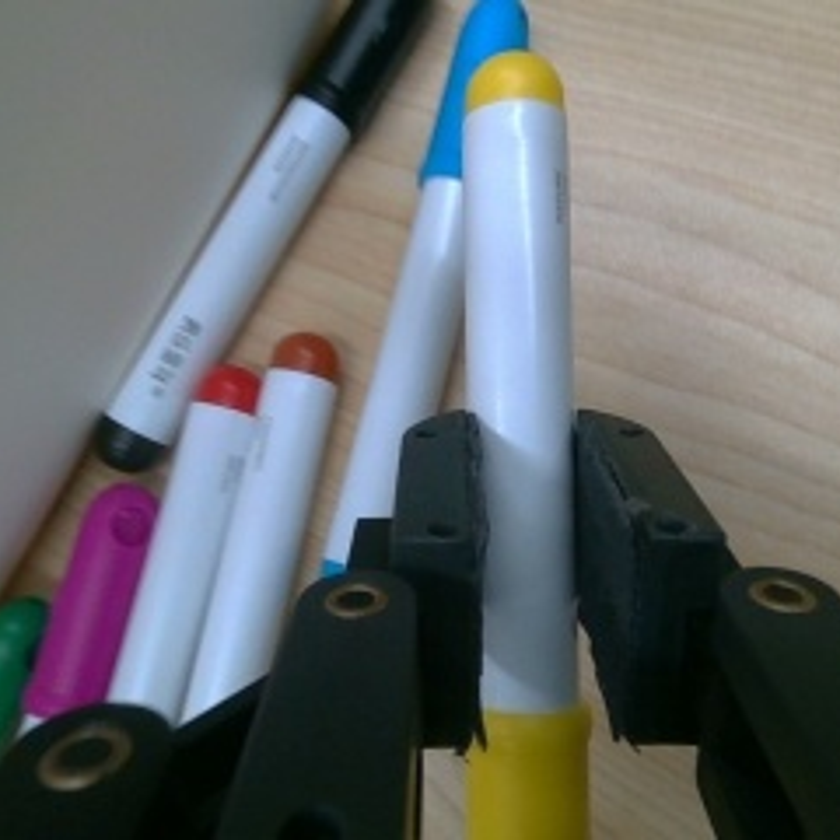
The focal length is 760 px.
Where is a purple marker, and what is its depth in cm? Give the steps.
Pixel: (96, 596)
Edges: (54, 599), (124, 621)
Apparent size = sqrt((124 - 54)^2 + (621 - 599)^2) = 73 px
Actual size ≈ 1.4 cm
Distance = focal length * actual size / apparent size = 760 * 1.4 / 73 = 14.6 cm
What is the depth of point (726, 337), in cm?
15.4
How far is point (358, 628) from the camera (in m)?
0.07
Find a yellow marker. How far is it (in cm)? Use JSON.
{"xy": [526, 771], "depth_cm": 8.9}
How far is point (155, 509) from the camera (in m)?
0.16
